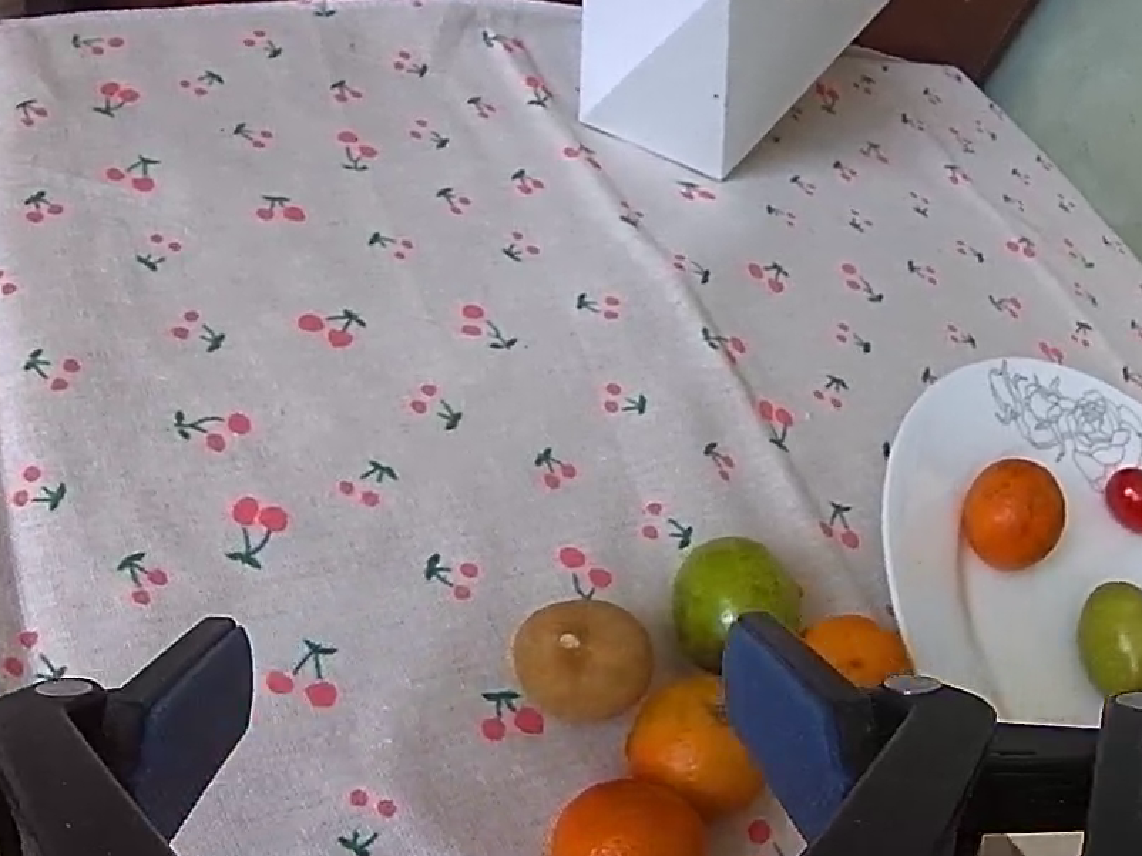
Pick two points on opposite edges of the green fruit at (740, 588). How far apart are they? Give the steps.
True size ≈ 2.7 cm
Edge pixels: (674, 624), (781, 568)
Apparent size = √((781 - 674)² + (624 - 568)²) = 121 px
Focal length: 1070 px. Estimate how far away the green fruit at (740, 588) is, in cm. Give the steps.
Distance from the camera = focal length · true size / apparent size = 1070 · 2.7 / 121 = 23.9 cm
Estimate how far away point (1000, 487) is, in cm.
27.4
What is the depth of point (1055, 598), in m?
0.284
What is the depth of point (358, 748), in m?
0.204
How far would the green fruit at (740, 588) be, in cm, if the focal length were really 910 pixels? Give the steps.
Distance from the camera = focal length · true size / apparent size = 910 · 2.7 / 121 = 20.3 cm
